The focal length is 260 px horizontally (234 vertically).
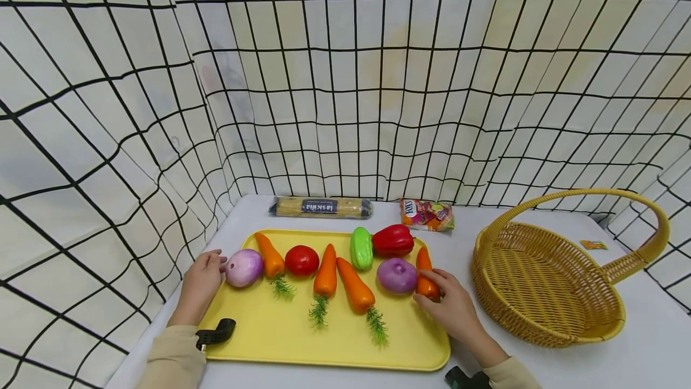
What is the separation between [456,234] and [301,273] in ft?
1.306

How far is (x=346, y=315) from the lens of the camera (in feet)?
1.586

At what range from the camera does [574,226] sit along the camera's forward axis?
69.1 centimetres

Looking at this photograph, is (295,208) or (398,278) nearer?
(398,278)

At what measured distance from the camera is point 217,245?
23.69 inches

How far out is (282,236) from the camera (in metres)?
0.616

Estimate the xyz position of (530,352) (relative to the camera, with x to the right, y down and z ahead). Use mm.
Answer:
(294, 299, 447)

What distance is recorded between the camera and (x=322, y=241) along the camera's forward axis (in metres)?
0.616

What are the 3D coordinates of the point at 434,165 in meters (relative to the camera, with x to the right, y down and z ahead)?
(0.204, -0.084, 0.698)

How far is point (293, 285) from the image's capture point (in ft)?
1.676

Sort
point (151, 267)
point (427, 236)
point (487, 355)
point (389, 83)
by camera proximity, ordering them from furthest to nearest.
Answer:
point (427, 236), point (389, 83), point (151, 267), point (487, 355)

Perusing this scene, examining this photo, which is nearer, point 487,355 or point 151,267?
point 487,355

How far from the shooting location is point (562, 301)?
20.22 inches

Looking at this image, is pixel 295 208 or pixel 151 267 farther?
pixel 295 208

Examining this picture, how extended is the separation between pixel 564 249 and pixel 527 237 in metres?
0.070

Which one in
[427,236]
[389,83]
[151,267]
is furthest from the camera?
[427,236]

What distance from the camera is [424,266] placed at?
55.6 centimetres

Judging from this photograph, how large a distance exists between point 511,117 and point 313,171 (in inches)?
19.52

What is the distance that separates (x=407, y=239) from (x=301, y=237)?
245 mm

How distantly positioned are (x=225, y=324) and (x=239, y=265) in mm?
108

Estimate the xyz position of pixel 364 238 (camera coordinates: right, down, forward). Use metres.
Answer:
(0.017, 0.109, 0.584)

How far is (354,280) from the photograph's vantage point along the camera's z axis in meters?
0.515

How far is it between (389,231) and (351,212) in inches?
5.29
